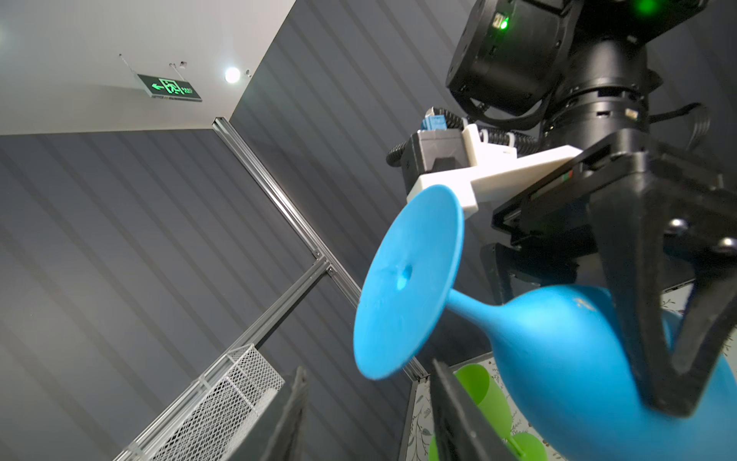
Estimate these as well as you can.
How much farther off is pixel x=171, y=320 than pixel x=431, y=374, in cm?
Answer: 34.9 centimetres
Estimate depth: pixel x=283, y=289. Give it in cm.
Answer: 64.9 centimetres
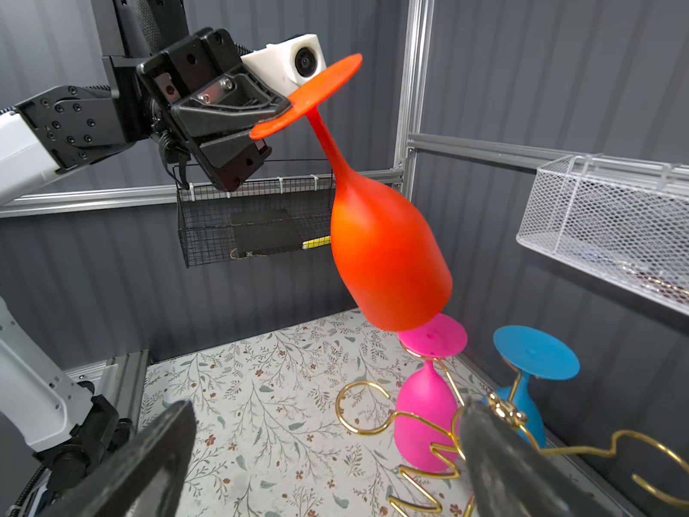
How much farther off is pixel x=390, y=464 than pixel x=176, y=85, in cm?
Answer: 30.5 centimetres
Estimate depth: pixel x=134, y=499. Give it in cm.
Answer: 6.7 centimetres
